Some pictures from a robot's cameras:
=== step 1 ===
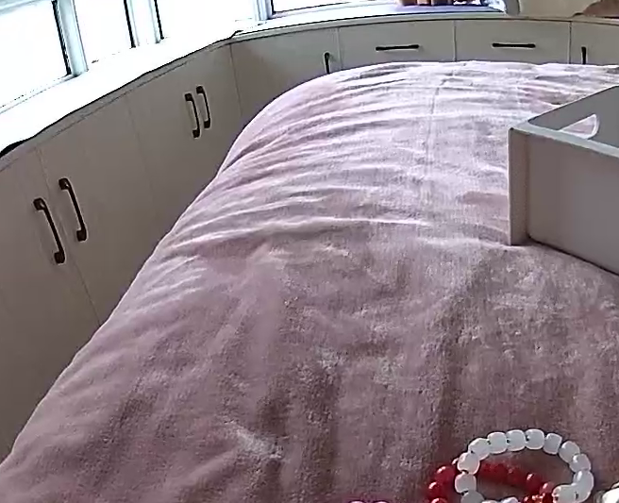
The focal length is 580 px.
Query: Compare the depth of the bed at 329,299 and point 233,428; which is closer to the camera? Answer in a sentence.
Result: Of the bed at 329,299 and point 233,428, nearest the camera position is point 233,428.
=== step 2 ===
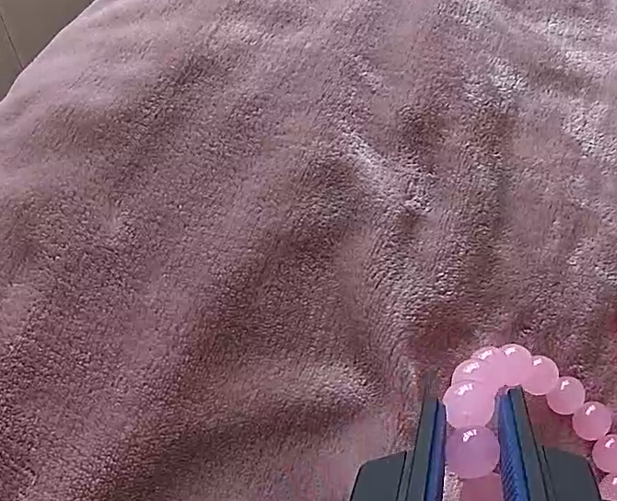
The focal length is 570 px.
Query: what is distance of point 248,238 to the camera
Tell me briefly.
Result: The distance between the lens and point 248,238 is 17.5 centimeters.
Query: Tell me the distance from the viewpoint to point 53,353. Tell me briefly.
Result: The z-distance from the camera to point 53,353 is 15.6 centimeters.
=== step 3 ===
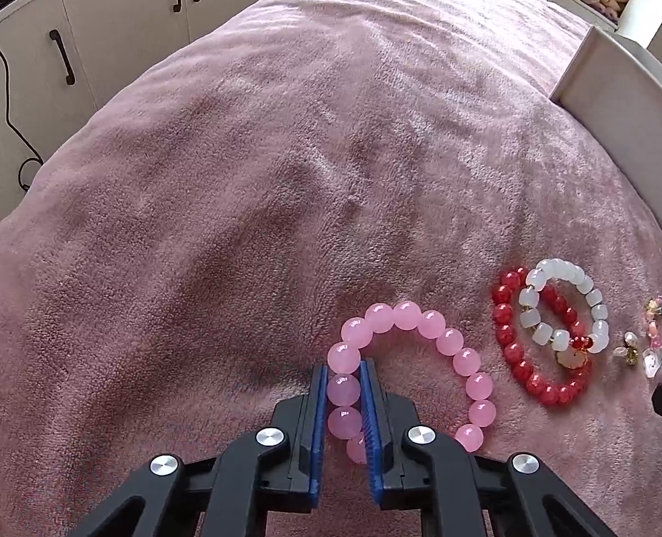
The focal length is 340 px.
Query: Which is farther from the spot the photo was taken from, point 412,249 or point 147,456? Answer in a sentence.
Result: Between point 412,249 and point 147,456, the object deeper in the scene is point 412,249.
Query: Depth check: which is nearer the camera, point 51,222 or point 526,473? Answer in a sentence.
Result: Of point 526,473 and point 51,222, the one nearer the lens is point 526,473.
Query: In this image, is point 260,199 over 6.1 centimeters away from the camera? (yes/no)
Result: yes
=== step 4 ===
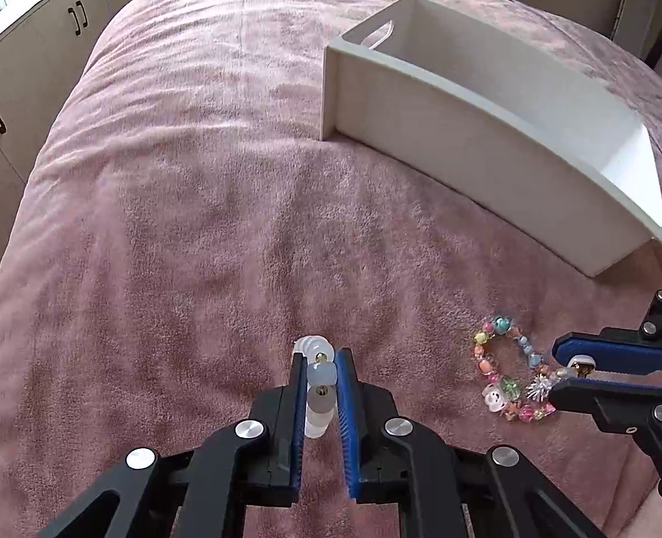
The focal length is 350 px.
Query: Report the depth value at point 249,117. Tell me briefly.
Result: The camera's distance to point 249,117 comes out to 29.0 centimeters.
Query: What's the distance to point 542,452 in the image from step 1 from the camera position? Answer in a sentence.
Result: From the lens, point 542,452 in the image from step 1 is about 25.5 centimeters away.
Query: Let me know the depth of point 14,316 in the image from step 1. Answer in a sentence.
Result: The camera is separated from point 14,316 in the image from step 1 by 86.8 centimeters.
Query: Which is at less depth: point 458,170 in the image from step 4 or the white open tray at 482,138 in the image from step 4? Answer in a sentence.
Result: Measured from the camera, the closer of point 458,170 in the image from step 4 and the white open tray at 482,138 in the image from step 4 is the white open tray at 482,138 in the image from step 4.
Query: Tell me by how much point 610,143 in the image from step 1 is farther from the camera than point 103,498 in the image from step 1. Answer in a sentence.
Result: Depth-wise, point 610,143 in the image from step 1 exceeds point 103,498 in the image from step 1 by 20.5 centimeters.
